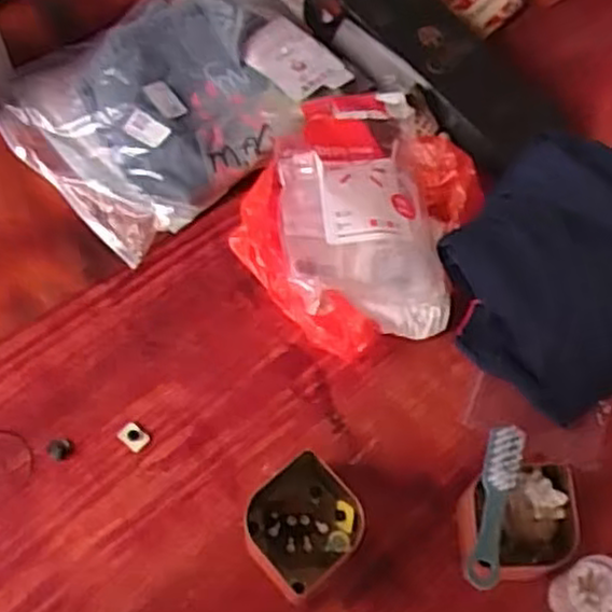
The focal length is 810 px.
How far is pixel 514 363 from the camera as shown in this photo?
84.7 cm

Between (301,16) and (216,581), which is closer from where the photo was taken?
(216,581)

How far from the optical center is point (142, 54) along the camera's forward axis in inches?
38.63

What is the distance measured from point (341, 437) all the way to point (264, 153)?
0.339 m

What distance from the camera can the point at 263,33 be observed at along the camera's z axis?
3.272ft

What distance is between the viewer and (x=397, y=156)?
929mm

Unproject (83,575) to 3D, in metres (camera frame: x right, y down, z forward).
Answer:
(-0.204, 0.248, 0.744)

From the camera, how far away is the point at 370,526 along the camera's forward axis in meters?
0.775

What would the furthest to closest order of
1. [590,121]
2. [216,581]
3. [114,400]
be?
[590,121] → [114,400] → [216,581]

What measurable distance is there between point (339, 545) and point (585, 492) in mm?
256

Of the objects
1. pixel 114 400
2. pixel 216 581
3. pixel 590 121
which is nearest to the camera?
pixel 216 581

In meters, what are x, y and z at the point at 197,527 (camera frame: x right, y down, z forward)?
(-0.102, 0.210, 0.765)

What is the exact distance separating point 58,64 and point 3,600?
61.0 centimetres

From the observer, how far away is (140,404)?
0.821 m

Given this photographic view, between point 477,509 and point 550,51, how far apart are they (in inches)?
26.16

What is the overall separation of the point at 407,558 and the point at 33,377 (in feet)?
1.354

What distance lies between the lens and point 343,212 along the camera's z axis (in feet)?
2.735

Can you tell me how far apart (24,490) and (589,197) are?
0.617 metres

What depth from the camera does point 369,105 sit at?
0.940 meters

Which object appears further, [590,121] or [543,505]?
[590,121]

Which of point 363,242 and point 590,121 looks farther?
point 590,121

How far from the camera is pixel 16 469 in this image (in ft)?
2.567

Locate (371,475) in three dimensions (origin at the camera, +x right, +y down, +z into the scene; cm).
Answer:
(6.5, 17.0, 80.5)
